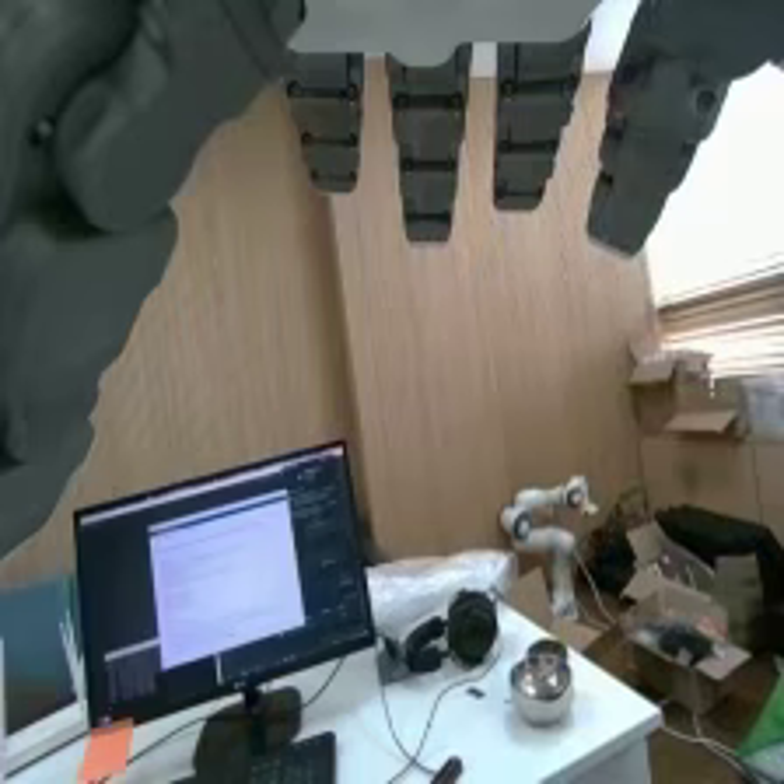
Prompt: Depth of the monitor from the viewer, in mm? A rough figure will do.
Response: 935 millimeters

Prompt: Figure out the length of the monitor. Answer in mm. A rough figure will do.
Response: 524 millimeters

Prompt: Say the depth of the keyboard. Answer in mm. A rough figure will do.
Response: 820 millimeters

